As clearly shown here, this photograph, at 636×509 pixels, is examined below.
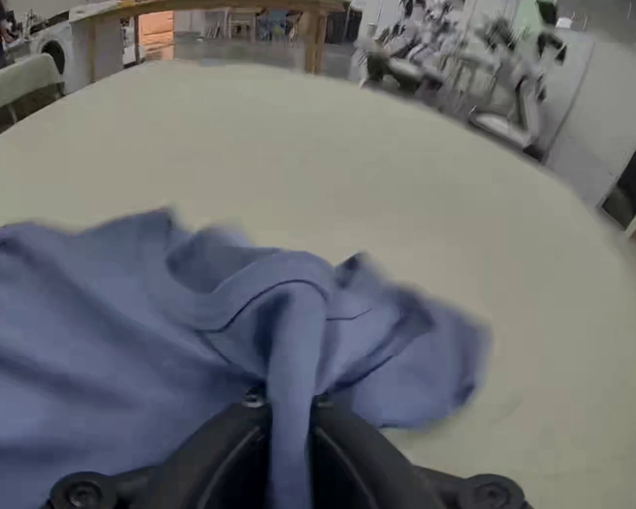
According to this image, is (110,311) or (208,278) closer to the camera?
(110,311)

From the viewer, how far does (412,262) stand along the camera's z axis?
242mm

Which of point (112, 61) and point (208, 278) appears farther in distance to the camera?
point (112, 61)

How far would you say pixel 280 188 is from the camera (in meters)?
0.270

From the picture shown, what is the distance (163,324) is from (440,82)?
4761mm

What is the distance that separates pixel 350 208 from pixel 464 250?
132 mm

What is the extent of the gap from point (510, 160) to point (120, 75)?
1110 mm

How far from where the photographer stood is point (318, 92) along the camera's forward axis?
557 mm

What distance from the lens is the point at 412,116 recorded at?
2.012 ft

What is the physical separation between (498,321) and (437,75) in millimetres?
4633

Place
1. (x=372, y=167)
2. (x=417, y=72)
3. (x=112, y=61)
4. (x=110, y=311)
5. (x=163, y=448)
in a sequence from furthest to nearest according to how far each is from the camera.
(x=417, y=72)
(x=112, y=61)
(x=372, y=167)
(x=110, y=311)
(x=163, y=448)

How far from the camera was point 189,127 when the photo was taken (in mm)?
331

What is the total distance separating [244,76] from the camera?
57.5 centimetres

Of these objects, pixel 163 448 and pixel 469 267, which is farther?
pixel 469 267

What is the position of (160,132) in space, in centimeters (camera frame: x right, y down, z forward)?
(-20.9, -16.8, 31.2)

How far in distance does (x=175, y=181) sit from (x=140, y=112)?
0.243m

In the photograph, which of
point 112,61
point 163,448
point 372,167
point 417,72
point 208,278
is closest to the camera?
point 163,448

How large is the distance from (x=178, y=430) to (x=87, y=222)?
0.198m

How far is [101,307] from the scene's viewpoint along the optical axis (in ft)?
0.374

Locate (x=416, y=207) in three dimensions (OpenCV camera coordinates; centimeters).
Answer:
(11.4, -5.5, 30.8)

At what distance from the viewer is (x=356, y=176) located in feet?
1.052

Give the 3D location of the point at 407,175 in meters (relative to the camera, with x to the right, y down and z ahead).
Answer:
(0.124, -0.108, 0.361)

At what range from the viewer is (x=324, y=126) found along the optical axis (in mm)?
413
